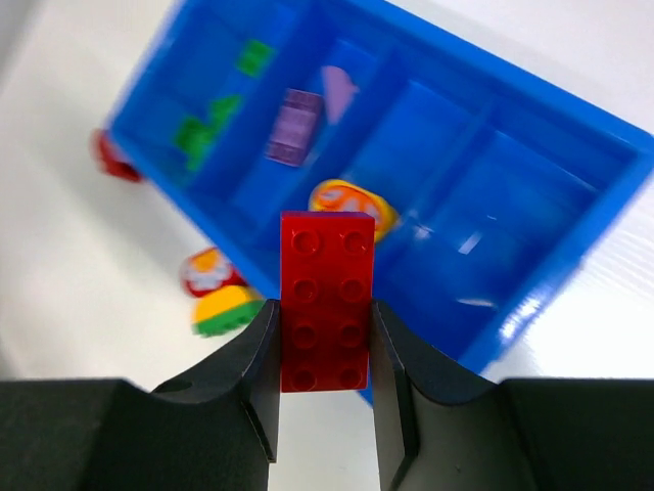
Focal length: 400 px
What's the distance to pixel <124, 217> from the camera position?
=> 18 inches
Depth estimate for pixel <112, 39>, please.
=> 19 inches
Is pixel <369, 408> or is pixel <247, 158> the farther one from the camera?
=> pixel <247, 158>
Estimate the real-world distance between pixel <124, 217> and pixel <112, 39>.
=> 9 inches
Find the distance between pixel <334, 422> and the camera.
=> 13 inches
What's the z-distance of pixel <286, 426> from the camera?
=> 13 inches
